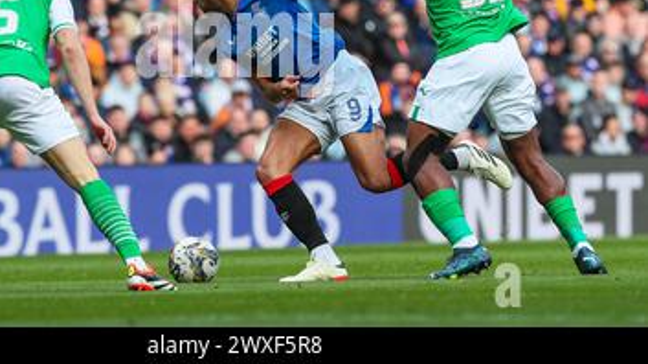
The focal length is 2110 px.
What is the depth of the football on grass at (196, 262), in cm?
1358.6
